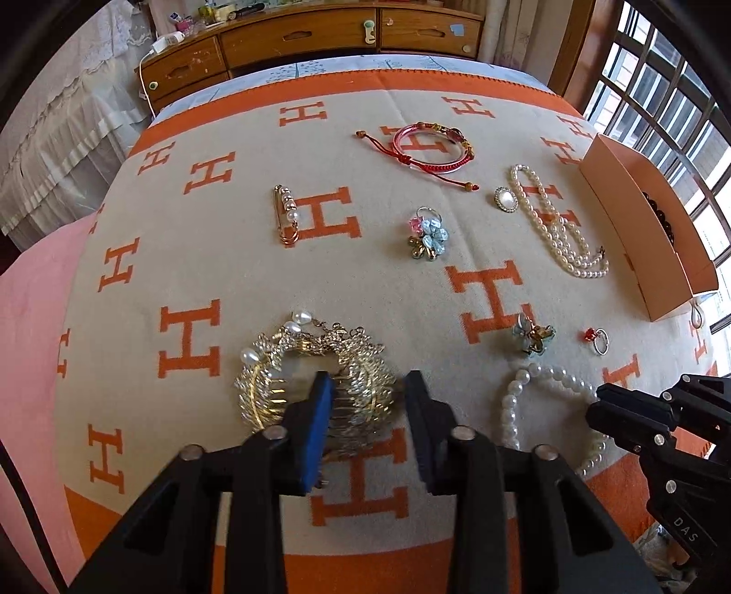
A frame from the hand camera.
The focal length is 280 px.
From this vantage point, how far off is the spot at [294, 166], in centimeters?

18.7 centimeters

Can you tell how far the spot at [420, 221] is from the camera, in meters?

0.157 meters

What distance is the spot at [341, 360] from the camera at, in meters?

0.127 meters

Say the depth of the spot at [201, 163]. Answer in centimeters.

19.9 centimeters

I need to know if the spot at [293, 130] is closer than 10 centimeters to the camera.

nope

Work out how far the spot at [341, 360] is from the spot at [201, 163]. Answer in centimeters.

22.0 centimeters

